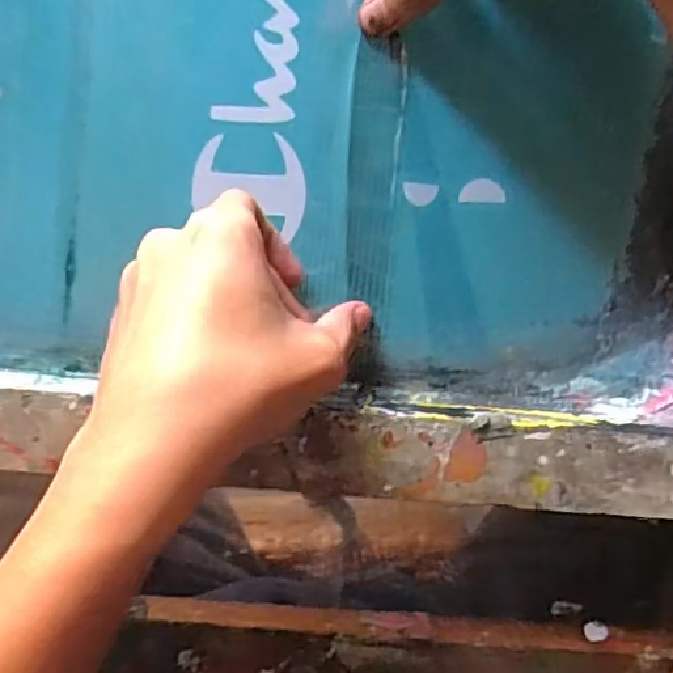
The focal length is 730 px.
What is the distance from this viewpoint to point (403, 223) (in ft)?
1.10

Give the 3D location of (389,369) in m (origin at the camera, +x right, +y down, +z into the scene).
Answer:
(0.024, 0.015, 0.339)

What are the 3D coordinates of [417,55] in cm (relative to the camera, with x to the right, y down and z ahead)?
(3.6, -12.4, 32.8)

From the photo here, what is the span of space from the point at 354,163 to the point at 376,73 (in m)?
0.04

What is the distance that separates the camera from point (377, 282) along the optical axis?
33.7 centimetres

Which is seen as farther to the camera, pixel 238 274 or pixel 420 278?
pixel 420 278

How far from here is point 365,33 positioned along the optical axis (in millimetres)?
327

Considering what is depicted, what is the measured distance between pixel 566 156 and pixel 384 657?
0.25 meters

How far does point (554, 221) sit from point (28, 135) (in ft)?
0.79

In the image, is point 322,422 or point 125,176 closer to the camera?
point 322,422

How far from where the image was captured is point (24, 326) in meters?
0.34

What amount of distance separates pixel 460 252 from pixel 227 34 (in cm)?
14.2

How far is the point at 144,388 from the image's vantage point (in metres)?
0.24

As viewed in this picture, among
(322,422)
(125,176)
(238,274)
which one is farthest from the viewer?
(125,176)

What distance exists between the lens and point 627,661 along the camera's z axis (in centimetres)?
36.0

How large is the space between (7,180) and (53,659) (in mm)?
209

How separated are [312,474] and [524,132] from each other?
17.8 centimetres

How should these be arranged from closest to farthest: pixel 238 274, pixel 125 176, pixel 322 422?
pixel 238 274 → pixel 322 422 → pixel 125 176

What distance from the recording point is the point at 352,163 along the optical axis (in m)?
0.33

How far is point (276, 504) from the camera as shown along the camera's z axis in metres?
0.55

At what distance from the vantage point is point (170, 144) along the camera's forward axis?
0.33 meters

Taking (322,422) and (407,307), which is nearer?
(322,422)

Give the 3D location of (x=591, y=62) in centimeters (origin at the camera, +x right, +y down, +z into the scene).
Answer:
(11.2, -12.0, 32.7)
